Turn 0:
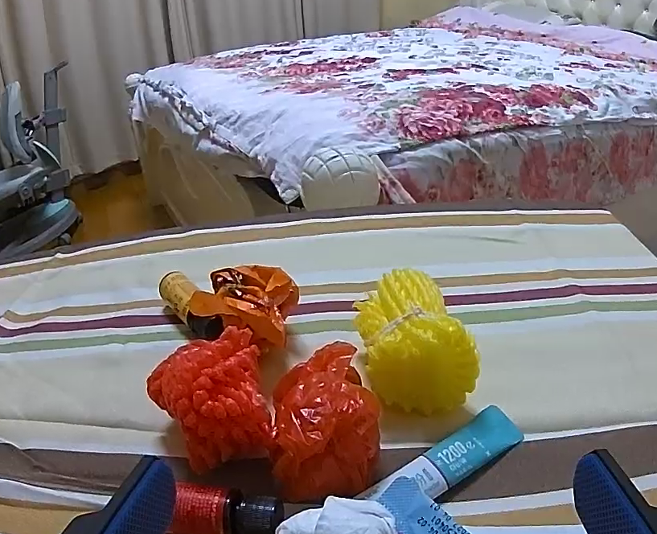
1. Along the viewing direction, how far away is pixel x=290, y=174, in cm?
about 60.0 cm
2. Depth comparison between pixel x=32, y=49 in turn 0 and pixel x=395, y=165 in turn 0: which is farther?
pixel x=32, y=49 in turn 0
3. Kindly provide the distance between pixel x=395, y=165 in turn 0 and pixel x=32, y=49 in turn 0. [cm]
about 247.3 cm
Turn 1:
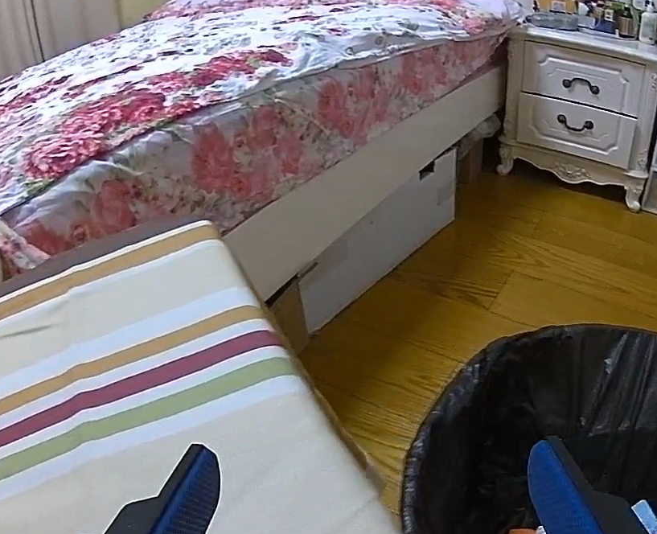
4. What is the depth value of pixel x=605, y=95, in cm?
about 132.8 cm
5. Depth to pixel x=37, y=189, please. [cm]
about 48.5 cm
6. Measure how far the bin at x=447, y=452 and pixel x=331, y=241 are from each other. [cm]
about 76.0 cm
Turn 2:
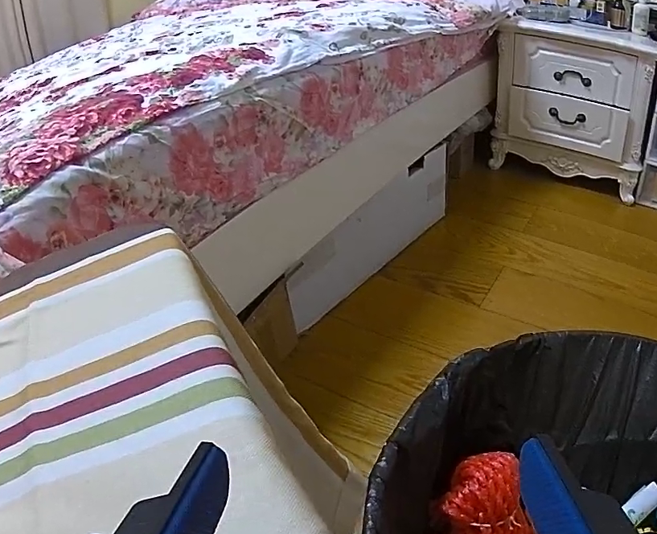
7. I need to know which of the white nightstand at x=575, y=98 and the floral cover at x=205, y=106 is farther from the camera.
the white nightstand
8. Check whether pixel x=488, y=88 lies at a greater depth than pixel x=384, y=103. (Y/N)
Y
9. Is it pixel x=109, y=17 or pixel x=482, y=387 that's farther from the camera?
pixel x=109, y=17
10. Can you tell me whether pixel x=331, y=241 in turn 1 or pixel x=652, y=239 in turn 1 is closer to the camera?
pixel x=331, y=241 in turn 1
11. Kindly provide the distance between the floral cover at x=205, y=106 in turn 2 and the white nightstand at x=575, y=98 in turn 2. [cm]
about 122.5 cm
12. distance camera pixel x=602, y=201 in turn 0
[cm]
about 90.9 cm
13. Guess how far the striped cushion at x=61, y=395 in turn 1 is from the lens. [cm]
about 20.5 cm
